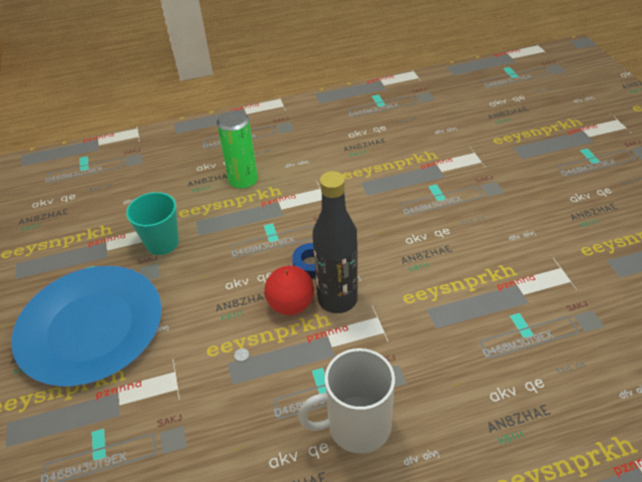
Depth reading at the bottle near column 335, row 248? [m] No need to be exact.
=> 0.83 meters
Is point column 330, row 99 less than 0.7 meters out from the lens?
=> No
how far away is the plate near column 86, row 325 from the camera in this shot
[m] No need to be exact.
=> 0.93 meters
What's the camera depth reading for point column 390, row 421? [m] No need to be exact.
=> 0.77 meters
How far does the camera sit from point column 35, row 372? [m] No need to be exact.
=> 0.87 meters
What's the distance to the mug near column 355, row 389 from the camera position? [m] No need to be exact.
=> 0.82 meters
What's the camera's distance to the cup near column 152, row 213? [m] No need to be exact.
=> 1.03 meters
